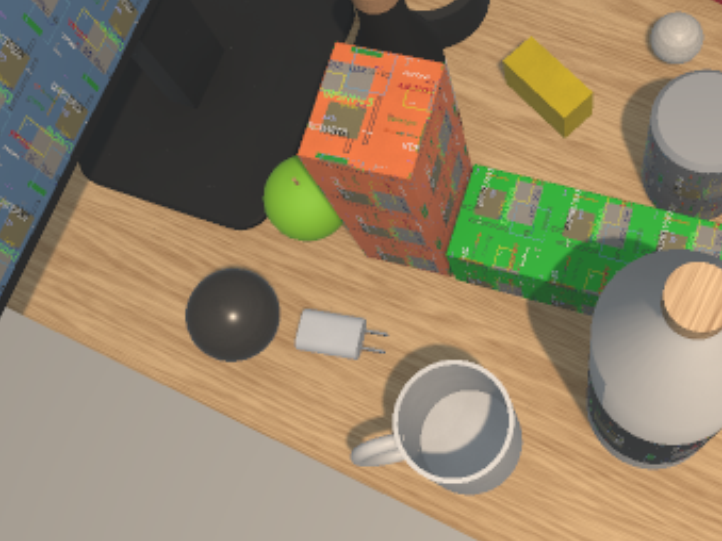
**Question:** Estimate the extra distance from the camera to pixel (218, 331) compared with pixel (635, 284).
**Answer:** roughly 24.7 cm

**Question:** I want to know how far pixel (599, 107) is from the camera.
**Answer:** roughly 77.8 cm

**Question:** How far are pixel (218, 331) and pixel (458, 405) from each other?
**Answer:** roughly 17.6 cm

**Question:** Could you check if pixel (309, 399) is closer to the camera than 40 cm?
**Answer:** no

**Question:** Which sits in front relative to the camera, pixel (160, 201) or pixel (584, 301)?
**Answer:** pixel (584, 301)

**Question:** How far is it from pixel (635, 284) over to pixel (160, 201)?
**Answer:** roughly 44.8 cm

